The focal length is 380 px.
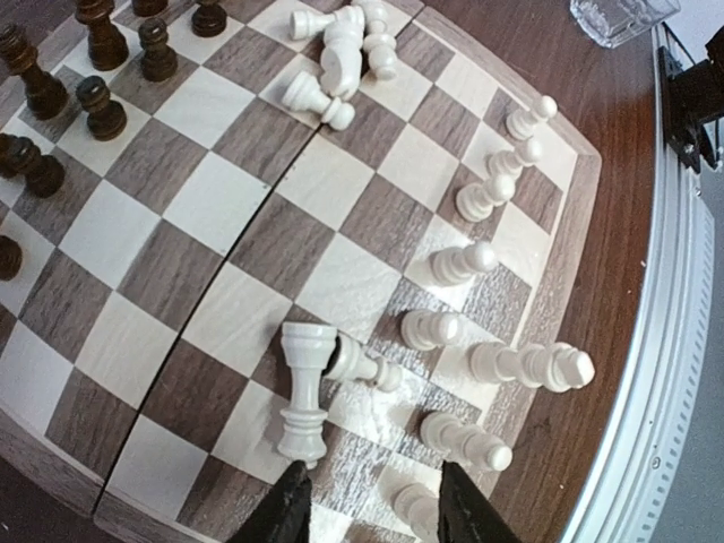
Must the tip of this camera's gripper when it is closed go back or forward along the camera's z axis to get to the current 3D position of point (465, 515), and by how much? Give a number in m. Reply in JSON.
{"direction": "back", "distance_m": 0.027}

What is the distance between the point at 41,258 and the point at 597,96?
1.233 feet

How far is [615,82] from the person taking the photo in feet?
0.904

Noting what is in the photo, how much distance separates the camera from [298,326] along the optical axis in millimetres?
115

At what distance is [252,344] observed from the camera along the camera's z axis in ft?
0.406

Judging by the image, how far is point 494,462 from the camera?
4.03 inches

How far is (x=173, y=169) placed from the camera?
12.2 cm

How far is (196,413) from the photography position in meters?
0.114

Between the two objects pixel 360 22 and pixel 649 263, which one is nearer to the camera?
pixel 360 22

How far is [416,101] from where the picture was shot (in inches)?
6.30

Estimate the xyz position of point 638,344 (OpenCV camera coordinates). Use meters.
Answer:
(0.192, 0.045, 0.227)

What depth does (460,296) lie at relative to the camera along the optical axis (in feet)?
0.503

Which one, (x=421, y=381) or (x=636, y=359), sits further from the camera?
(x=636, y=359)

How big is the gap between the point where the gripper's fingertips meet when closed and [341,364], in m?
0.039

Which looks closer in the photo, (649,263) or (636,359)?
(636,359)

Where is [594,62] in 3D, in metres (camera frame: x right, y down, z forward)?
(0.202, -0.200, 0.268)

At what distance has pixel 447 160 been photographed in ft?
0.528

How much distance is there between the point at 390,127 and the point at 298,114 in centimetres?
4.0

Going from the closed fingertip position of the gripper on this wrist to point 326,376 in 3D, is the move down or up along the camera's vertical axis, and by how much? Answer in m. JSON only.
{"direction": "up", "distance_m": 0.023}

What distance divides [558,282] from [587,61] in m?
0.238

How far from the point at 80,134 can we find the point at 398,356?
153 millimetres

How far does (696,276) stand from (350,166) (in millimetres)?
340

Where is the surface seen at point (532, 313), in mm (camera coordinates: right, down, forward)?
(74, 15, 165)

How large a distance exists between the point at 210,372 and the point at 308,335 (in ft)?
0.123

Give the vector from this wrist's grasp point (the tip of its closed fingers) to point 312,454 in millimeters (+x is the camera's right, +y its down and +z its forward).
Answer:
(-20, 2, 20)

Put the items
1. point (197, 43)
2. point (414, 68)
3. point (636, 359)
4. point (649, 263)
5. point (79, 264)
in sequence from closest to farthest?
point (79, 264) → point (197, 43) → point (414, 68) → point (636, 359) → point (649, 263)

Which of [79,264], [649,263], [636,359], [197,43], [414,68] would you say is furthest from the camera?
[649,263]
